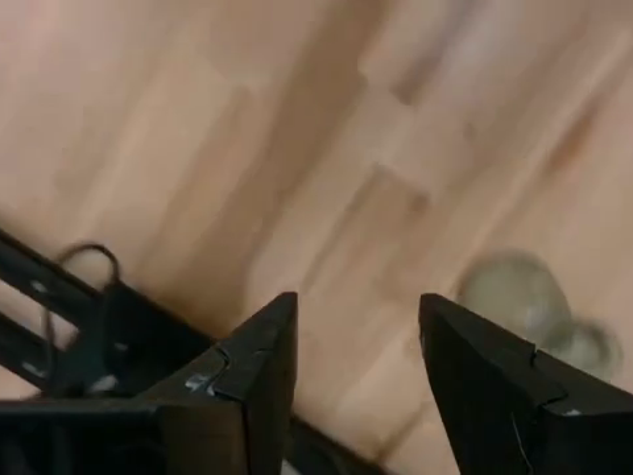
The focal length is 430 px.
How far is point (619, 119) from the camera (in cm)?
27.8
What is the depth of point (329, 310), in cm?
31.0
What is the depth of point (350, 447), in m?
0.329
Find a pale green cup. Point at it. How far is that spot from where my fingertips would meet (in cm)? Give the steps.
Where the fingertips would meet: pixel (358, 315), depth ≈ 11.0 cm
Pale green cup: pixel (520, 297), depth ≈ 30.2 cm
Forward = object depth − fingertip depth = 30.2 − 11.0 = 19.2 cm
Right of the fingertips ≈ 13.3 cm
Down from the fingertips ≈ 2.1 cm
Straight-line distance = √(forward² + right² + down²) = √(19.2² + 13.3² + 2.1²) = 23.5 cm
